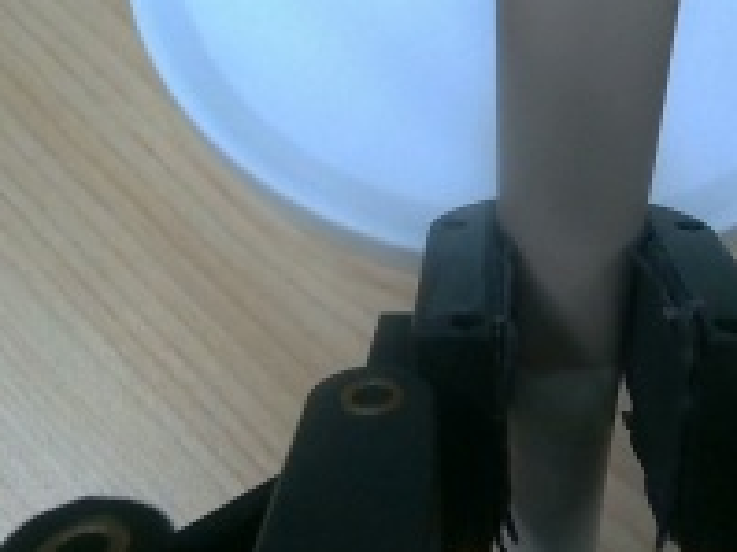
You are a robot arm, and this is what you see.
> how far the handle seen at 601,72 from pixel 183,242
5.4 inches.
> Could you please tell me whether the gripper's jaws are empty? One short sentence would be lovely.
No, the jaws are holding a long greyish object.
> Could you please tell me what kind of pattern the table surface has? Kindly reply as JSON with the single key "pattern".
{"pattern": "wood grain"}
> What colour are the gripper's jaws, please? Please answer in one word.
Black
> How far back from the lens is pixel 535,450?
4.0 inches.
